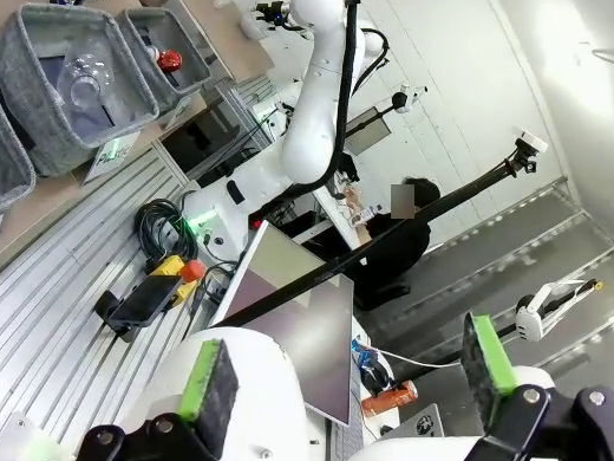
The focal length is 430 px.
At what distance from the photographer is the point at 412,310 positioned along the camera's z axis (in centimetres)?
344.4

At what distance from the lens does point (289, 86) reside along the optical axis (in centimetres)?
205.5

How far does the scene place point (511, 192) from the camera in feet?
11.63

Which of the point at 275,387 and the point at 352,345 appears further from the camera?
the point at 352,345

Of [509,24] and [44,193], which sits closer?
[44,193]

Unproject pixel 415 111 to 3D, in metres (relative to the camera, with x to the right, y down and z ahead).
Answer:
(0.876, -0.971, 3.326)

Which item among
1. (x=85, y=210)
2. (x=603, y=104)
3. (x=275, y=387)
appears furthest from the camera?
(x=603, y=104)

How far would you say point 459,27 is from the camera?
2.96 m

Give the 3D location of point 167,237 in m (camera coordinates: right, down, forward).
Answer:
(-0.302, 0.014, 0.890)

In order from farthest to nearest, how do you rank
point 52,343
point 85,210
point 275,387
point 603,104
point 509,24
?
point 509,24, point 603,104, point 85,210, point 52,343, point 275,387

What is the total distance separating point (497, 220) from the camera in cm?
367.0

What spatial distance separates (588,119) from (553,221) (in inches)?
42.82

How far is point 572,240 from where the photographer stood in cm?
295.7

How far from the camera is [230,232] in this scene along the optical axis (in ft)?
3.31

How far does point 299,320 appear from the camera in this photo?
3.413 ft

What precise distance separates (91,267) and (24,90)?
0.35 meters

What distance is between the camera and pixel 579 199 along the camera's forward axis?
10.665ft

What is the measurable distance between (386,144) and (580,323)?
2070mm

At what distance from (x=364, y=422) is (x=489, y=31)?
122.55 inches

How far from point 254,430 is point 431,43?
11.155ft

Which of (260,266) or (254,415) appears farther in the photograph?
(260,266)

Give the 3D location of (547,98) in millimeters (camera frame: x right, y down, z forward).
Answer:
(1928, -1066, 2959)

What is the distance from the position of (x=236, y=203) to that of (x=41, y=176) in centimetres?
54.0
